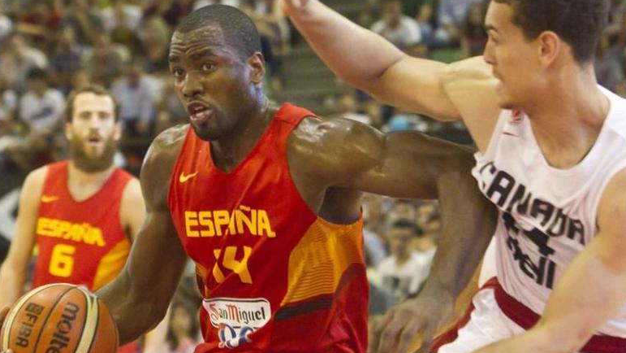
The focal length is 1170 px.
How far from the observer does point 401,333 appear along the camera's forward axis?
3.48m

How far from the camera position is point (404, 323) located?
3.50 m

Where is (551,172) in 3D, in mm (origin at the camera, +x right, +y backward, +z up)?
(768, -3774, 12)

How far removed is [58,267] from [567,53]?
371 cm

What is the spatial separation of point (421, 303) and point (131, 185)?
331 cm

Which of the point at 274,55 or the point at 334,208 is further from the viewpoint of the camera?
the point at 274,55

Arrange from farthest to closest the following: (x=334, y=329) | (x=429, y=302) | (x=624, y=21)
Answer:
(x=624, y=21) → (x=334, y=329) → (x=429, y=302)

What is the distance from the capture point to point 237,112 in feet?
13.8

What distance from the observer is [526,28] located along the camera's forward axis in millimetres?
3614

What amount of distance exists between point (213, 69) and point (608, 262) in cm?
152

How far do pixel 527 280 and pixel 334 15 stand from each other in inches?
48.1

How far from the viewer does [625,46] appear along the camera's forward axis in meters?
12.2

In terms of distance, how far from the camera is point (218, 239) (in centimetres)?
430

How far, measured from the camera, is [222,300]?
14.2 feet

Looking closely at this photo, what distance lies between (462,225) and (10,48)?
38.7 feet

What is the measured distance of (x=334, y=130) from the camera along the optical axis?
4.17m

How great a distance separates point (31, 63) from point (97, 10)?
1392 millimetres

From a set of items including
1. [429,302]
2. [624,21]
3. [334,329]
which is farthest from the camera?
[624,21]

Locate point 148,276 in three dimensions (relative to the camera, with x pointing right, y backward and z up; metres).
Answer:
(-0.66, -4.65, -0.40)

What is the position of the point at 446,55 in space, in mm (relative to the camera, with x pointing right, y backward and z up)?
(1516, -13266, 1364)

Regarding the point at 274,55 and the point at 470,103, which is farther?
the point at 274,55

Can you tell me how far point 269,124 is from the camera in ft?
14.1
